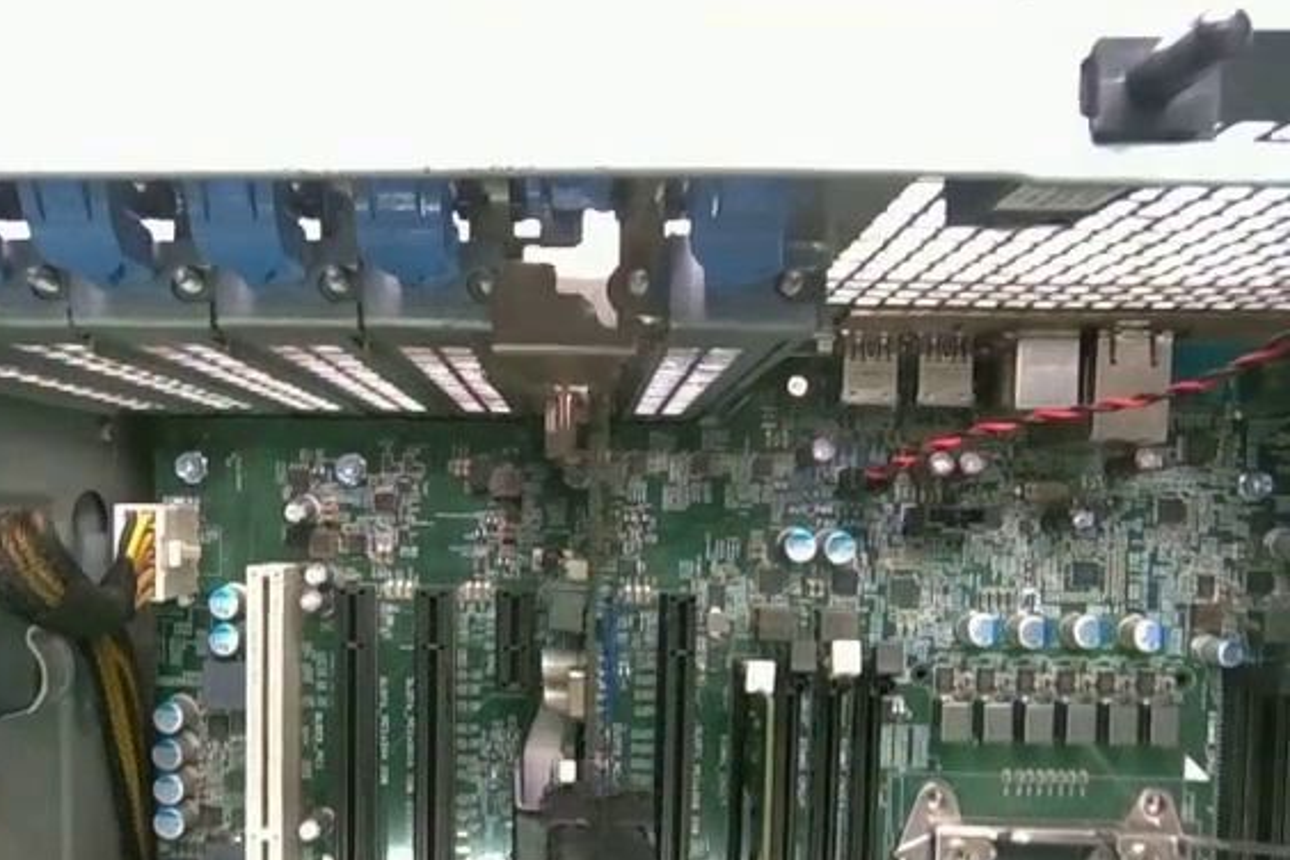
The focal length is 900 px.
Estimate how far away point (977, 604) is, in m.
0.23
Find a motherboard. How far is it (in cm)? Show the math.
Location: (920, 678)
Edge pixels: (158, 631), (1231, 693)
Size in pixels = √((1231 − 158)² + (693 − 631)²) = 1075 px
Physical size ≈ 27.7 cm
Depth = focal length × physical size / size in pixels = 900 × 27.7 / 1075 = 23.2 cm
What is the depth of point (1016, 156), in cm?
7.9
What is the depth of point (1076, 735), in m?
0.22
